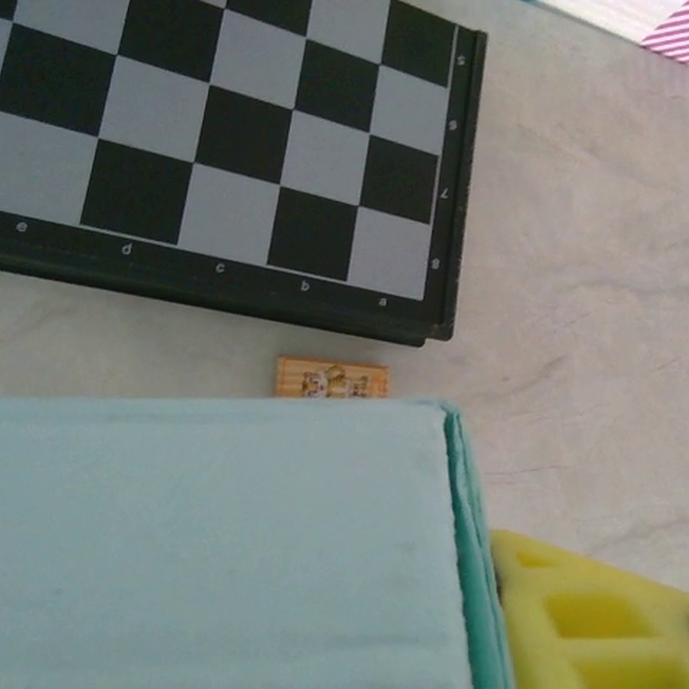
With col = int(2 * x / width), which index would the black-and-white checkerboard located at x=216, y=144 get, column 0 or column 1?
(A) column 0
(B) column 1
A
Ignoring the half of the frame that the part of the black-and-white checkerboard located at x=216, y=144 is missing from, which half remains to look at, right or left?
(A) right
(B) left
B
